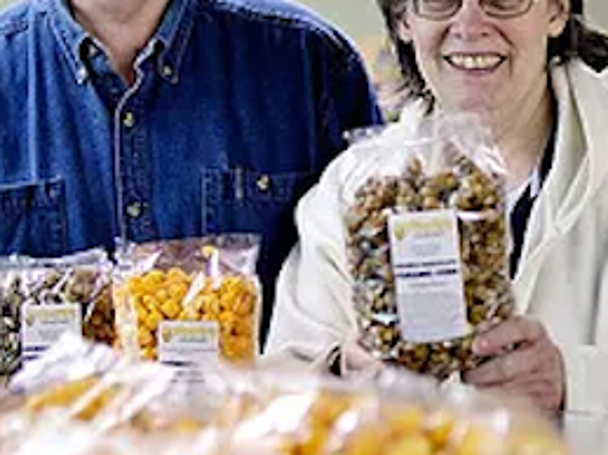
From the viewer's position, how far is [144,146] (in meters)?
2.36

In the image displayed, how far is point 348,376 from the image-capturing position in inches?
73.1

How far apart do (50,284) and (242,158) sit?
0.45 meters

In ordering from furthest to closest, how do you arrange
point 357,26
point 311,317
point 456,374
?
point 357,26, point 311,317, point 456,374

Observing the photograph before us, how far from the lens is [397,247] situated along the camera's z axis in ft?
5.90

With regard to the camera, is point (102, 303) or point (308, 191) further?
point (308, 191)

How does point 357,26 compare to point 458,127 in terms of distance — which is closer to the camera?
point 458,127

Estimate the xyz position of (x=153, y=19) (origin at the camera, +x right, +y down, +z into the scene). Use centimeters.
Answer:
(-19, -26, 237)

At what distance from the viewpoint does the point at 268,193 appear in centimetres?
237

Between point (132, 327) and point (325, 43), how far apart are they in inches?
25.4

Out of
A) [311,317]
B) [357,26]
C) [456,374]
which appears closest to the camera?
[456,374]

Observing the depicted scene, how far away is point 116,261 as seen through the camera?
2138 mm

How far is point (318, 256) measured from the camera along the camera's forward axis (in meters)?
2.20

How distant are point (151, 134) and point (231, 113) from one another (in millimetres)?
105

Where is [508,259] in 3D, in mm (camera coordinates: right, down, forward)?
(209, 33, 1890)

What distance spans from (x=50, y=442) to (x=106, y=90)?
3.90 ft

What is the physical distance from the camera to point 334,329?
7.00 feet

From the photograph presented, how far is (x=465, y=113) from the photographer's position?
208 cm

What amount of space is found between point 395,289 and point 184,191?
605mm

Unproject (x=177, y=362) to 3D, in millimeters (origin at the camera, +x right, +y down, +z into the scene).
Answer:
(-125, 134, 1875)

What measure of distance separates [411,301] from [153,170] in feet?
2.17

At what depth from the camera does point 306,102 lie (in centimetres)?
240

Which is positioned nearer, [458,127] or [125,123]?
[458,127]
